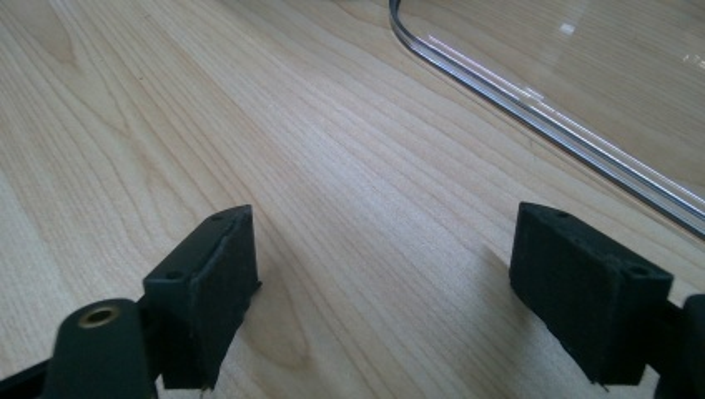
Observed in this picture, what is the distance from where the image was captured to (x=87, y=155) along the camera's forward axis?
0.414ft

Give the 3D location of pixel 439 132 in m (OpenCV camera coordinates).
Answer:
(0.032, -0.024, 0.131)

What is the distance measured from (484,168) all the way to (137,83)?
0.451 ft

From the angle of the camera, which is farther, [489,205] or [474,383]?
[489,205]

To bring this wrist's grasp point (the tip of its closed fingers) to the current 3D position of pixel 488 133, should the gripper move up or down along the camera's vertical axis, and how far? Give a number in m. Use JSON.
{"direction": "up", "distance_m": 0.030}

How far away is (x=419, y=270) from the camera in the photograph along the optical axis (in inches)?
4.16

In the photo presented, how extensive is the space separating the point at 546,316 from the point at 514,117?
0.269 ft

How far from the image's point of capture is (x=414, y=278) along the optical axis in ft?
0.343

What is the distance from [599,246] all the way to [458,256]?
45 millimetres

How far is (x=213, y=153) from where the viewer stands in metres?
0.126

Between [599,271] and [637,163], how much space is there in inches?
3.37

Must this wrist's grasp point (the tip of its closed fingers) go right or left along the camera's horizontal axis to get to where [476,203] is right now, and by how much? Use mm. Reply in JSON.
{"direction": "right", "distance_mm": 31}

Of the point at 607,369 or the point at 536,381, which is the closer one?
the point at 607,369

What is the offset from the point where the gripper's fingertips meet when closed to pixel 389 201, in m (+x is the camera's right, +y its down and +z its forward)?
(0.003, -0.006, 0.004)

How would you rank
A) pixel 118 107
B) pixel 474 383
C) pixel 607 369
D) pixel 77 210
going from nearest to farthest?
pixel 607 369 → pixel 474 383 → pixel 77 210 → pixel 118 107

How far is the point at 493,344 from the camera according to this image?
9.6 cm

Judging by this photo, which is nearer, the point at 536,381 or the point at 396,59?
the point at 536,381

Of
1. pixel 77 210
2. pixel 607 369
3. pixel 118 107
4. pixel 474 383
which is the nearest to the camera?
pixel 607 369

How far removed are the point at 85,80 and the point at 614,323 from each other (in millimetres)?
187

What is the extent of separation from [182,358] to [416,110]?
0.362 feet

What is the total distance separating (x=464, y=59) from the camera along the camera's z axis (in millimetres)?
150

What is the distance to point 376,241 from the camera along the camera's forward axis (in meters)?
0.110

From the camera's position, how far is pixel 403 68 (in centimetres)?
14.7

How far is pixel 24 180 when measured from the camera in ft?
0.397

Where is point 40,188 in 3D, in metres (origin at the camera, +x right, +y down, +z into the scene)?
(-0.104, -0.003, 0.120)

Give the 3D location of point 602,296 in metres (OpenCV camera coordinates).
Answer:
(0.044, 0.017, 0.062)

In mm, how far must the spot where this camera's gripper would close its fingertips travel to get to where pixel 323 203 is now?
19
